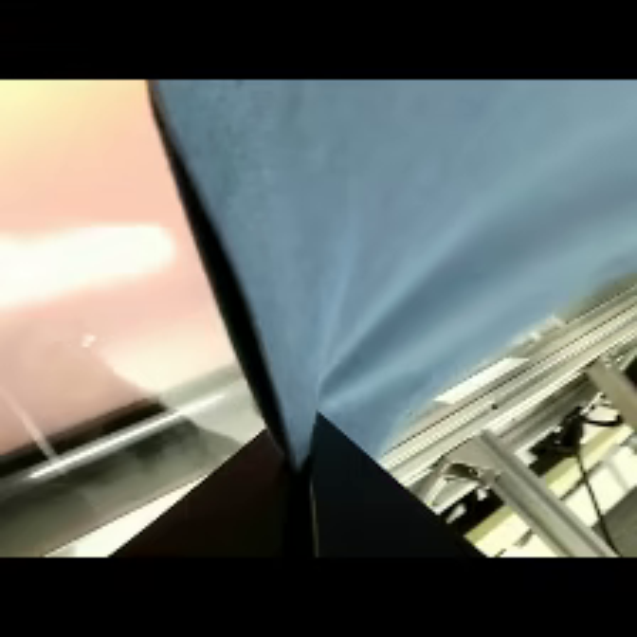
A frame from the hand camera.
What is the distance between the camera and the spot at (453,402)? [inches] Depth: 17.7 inches.
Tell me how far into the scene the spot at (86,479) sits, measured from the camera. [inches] 9.8 inches from the camera.
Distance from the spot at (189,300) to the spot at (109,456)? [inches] 2.7 inches
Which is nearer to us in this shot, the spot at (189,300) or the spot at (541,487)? Closer: the spot at (189,300)
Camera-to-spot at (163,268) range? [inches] The spot at (163,268) sits about 8.5 inches away.
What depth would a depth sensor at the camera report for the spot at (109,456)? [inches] I'd say 9.9 inches.
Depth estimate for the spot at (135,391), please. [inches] The depth is 9.6 inches.
